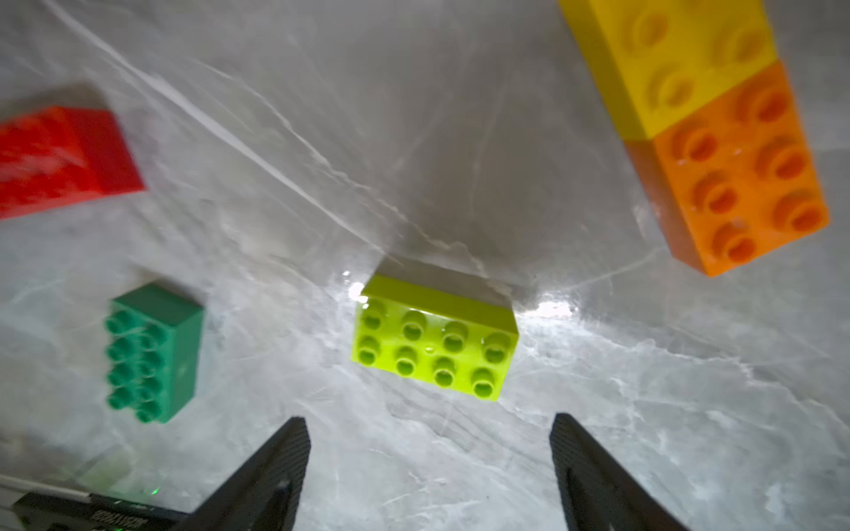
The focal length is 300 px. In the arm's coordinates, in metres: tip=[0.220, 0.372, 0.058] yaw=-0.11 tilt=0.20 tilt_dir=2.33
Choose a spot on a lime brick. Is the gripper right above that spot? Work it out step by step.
Lime brick: pixel (432, 336)
Spot straight below the gripper: (434, 377)
Offset right in the image ≈ -0.002 m
Offset up in the image ≈ 0.017 m
Image right, in the arm's axes = (cos(yaw), sin(yaw)) = (cos(-0.11), sin(-0.11)) = (0.994, -0.110)
Image up, in the arm's axes = (-sin(yaw), cos(yaw)) = (0.110, 0.994)
Move = offset right × image right + offset up × image up = -0.002 × (0.994, -0.110) + 0.017 × (0.110, 0.994) = (0.000, 0.017) m
New position = tip + move = (0.220, 0.372) + (0.000, 0.017) = (0.220, 0.389) m
Distance to move = √(0.000² + 0.017²) = 0.017 m
Lined up (within 0.02 m)? 0.017 < 0.02, so yes
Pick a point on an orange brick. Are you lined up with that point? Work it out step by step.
Orange brick: pixel (727, 174)
Spot straight below the gripper: (434, 377)
Offset right in the image ≈ 0.083 m
Offset up in the image ≈ 0.075 m
Image right, in the arm's axes = (cos(yaw), sin(yaw)) = (cos(-0.11), sin(-0.11)) = (0.994, -0.110)
Image up, in the arm's axes = (-sin(yaw), cos(yaw)) = (0.110, 0.994)
Move = offset right × image right + offset up × image up = 0.083 × (0.994, -0.110) + 0.075 × (0.110, 0.994) = (0.091, 0.065) m
New position = tip + move = (0.220, 0.372) + (0.091, 0.065) = (0.311, 0.437) m
Distance to move = √(0.091² + 0.065²) = 0.112 m
Lined up (within 0.02 m)? 0.112 ≥ 0.02, so no
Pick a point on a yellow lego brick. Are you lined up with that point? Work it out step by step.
Yellow lego brick: pixel (668, 52)
Spot straight below the gripper: (434, 377)
Offset right in the image ≈ 0.060 m
Offset up in the image ≈ 0.103 m
Image right, in the arm's axes = (cos(yaw), sin(yaw)) = (cos(-0.11), sin(-0.11)) = (0.994, -0.110)
Image up, in the arm's axes = (-sin(yaw), cos(yaw)) = (0.110, 0.994)
Move = offset right × image right + offset up × image up = 0.060 × (0.994, -0.110) + 0.103 × (0.110, 0.994) = (0.071, 0.096) m
New position = tip + move = (0.220, 0.372) + (0.071, 0.096) = (0.291, 0.468) m
Distance to move = √(0.071² + 0.096²) = 0.119 m
Lined up (within 0.02 m)? 0.119 ≥ 0.02, so no
